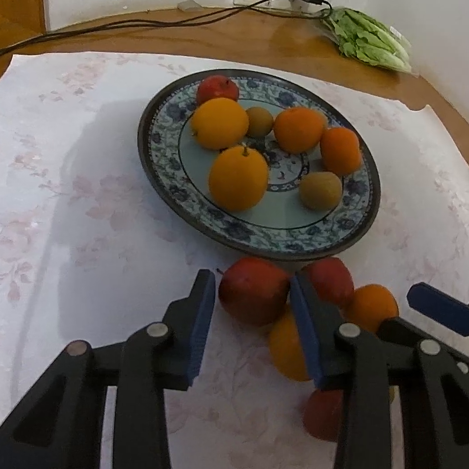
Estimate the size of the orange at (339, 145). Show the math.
True size ≈ 3.5 cm
Edge pixels: (336, 127), (345, 175)
Size in pixels = sqrt((345 - 336)^2 + (175 - 127)^2) = 49 px
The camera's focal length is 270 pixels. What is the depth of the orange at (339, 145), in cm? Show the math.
Distance = focal length * true size / size in pixels = 270 * 3.5 / 49 = 19.3 cm
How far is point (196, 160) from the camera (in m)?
0.170
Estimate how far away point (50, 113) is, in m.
0.166
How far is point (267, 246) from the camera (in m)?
0.142
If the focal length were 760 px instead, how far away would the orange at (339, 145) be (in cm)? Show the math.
Distance = focal length * true size / size in pixels = 760 * 3.5 / 49 = 54.3 cm
